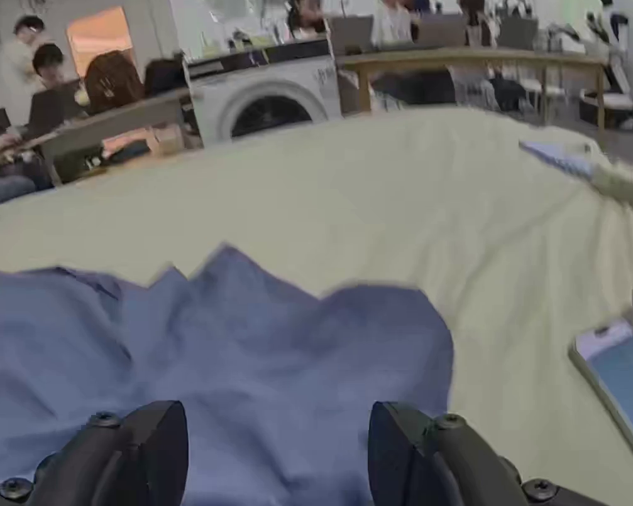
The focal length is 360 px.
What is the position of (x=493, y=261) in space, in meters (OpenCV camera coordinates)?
(0.181, 0.009, 0.339)

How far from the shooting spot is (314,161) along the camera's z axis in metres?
0.678

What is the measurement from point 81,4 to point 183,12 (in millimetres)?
1867

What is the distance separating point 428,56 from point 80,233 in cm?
138.7

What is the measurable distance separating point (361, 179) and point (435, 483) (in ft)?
1.712

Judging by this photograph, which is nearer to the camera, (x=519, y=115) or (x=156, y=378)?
(x=156, y=378)

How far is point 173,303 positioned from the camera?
319mm

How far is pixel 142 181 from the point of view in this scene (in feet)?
2.560

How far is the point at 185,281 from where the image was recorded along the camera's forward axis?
0.350m

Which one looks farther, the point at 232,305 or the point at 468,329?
the point at 232,305

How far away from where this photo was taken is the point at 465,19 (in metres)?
1.561

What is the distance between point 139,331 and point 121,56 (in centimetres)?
141.7

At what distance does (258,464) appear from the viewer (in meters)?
0.174

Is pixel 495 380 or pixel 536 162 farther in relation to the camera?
pixel 536 162

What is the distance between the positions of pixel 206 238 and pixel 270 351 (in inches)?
9.72

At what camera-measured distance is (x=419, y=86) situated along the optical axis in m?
2.084

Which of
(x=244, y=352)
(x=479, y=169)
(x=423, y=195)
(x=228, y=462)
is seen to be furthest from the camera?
(x=479, y=169)

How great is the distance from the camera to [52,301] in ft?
1.126

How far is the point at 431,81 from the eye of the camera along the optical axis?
2030mm

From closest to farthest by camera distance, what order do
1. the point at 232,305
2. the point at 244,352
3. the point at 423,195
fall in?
1. the point at 244,352
2. the point at 232,305
3. the point at 423,195

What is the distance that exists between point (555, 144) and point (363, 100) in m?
0.918

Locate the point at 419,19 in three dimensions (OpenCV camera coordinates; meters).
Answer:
(0.549, -1.168, 1.517)

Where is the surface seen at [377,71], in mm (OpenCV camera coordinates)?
(262, -733, 1329)
